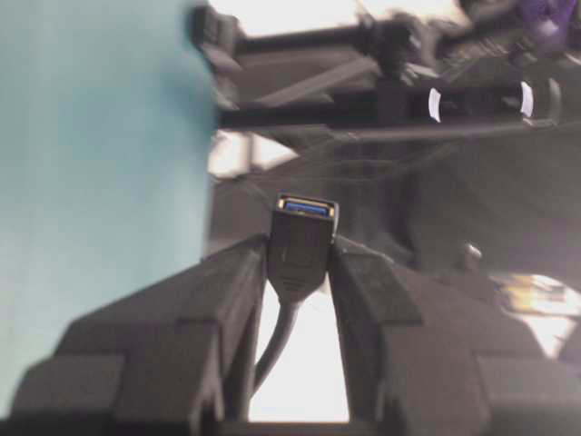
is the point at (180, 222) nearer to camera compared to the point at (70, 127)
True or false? False
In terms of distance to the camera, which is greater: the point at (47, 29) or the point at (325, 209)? The point at (47, 29)
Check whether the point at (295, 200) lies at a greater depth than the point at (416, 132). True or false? False
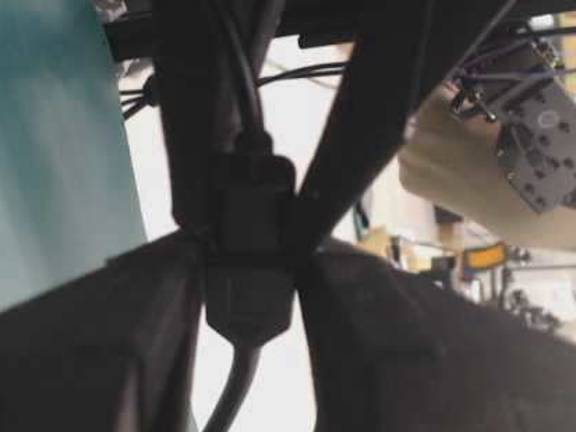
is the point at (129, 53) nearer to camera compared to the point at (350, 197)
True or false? False
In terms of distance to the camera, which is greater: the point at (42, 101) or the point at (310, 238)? The point at (42, 101)
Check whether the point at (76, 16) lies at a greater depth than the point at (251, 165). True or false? True
